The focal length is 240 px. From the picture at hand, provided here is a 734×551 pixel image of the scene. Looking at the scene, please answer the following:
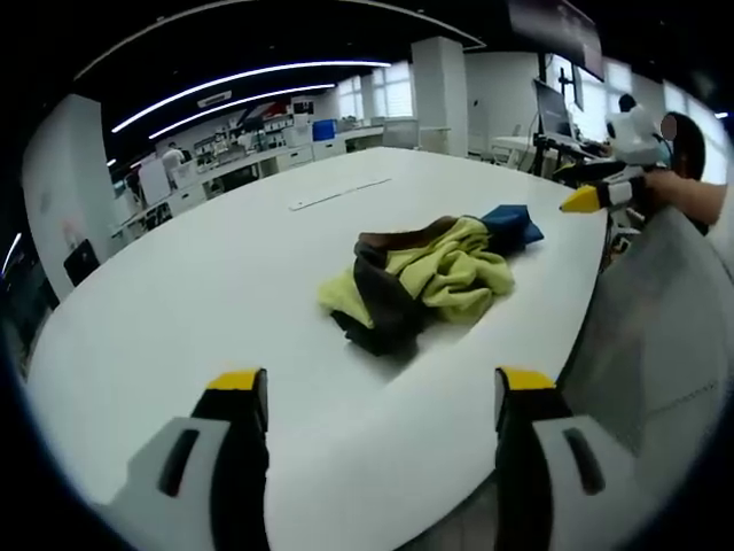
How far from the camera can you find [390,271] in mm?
240

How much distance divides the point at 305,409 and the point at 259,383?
110 mm

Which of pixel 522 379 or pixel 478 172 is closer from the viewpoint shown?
pixel 522 379

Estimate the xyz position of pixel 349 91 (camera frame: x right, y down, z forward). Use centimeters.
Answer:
(-84.7, -526.5, 574.8)

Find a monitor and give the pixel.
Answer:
(560, 109)

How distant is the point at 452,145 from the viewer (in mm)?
4026

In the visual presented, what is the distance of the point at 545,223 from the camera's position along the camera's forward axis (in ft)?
1.292

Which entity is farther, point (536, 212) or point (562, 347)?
point (536, 212)

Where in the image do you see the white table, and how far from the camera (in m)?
(207, 287), 0.329 m

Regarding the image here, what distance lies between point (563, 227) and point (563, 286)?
20.6 centimetres

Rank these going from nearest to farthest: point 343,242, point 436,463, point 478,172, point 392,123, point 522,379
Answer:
point 522,379
point 436,463
point 343,242
point 478,172
point 392,123

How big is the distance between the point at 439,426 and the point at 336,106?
8043 mm

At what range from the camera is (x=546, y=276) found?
0.272 m

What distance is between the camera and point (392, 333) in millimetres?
199

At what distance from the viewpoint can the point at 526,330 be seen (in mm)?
211

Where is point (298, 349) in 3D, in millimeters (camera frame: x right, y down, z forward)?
(-80, 81, 226)

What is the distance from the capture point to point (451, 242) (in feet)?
0.836

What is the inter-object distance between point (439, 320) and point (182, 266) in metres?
0.518

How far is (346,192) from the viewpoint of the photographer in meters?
0.615
